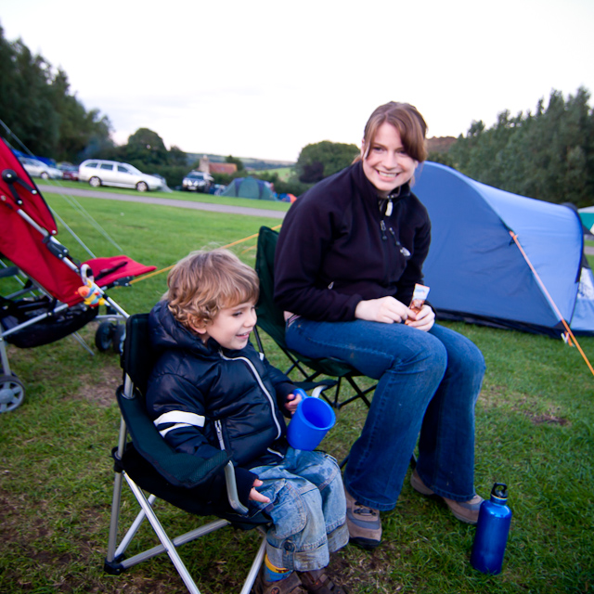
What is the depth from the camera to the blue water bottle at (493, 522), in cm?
157.9
